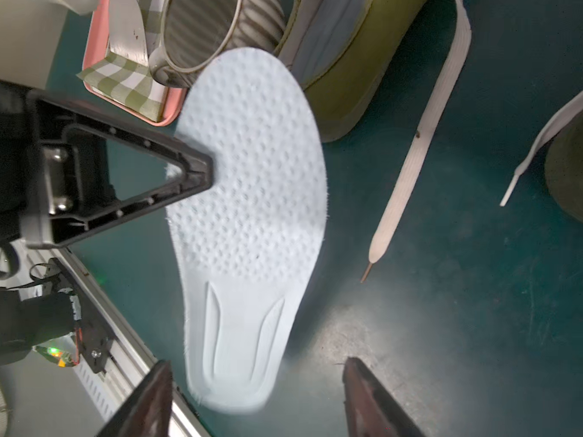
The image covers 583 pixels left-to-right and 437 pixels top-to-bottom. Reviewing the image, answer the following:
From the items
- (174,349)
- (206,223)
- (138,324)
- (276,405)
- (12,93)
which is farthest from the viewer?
(138,324)

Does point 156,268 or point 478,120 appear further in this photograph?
point 156,268

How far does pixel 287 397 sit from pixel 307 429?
29mm

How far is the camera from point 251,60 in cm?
13.1

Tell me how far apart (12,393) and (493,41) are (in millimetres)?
890

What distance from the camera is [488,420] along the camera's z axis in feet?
0.71

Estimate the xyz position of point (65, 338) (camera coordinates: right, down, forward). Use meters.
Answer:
(-0.346, 0.171, 0.392)

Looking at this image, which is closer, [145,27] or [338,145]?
[338,145]

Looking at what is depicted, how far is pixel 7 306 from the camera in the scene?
32.1cm

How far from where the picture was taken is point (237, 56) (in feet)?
0.42

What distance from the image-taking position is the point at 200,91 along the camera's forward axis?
132 mm

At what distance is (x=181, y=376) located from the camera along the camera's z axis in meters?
0.33

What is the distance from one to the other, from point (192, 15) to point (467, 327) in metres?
0.31

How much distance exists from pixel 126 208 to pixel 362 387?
11.4 centimetres

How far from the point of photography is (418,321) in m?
0.23

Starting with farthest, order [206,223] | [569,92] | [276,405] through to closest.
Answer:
[276,405], [569,92], [206,223]

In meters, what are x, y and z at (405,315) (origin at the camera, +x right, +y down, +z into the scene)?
(0.084, 0.069, 0.236)

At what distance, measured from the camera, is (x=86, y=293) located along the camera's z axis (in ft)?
1.29

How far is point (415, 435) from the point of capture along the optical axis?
0.07 metres

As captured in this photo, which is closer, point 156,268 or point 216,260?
point 216,260

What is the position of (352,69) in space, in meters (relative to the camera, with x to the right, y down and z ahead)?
(0.038, -0.092, 0.197)

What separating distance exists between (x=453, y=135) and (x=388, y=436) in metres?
0.21

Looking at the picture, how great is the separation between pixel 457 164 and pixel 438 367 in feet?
0.45
